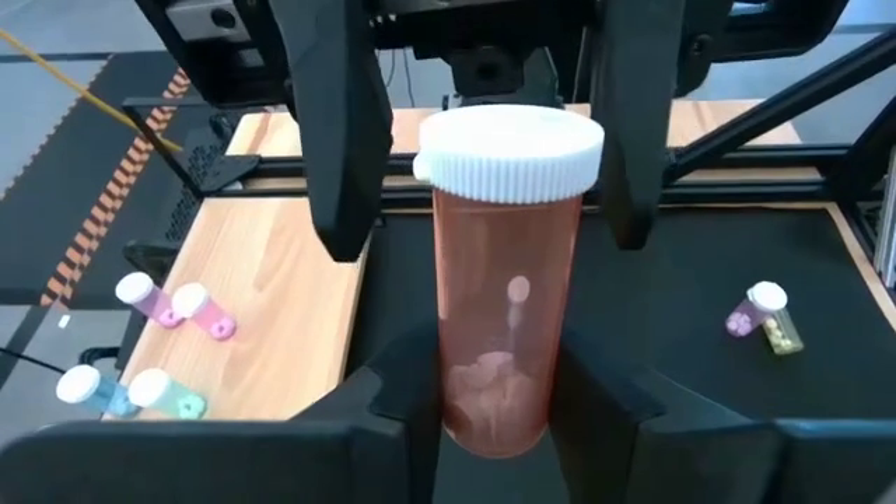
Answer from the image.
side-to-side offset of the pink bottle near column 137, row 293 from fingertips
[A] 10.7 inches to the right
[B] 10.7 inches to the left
[B]
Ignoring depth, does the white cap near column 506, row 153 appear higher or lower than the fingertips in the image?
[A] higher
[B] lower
[A]
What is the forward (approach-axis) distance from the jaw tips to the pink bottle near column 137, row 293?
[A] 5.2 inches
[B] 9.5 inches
[B]
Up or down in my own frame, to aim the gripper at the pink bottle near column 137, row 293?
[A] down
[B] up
[A]
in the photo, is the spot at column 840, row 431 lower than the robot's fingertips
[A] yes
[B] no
[A]
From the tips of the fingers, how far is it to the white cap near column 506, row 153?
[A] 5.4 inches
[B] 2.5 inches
[B]
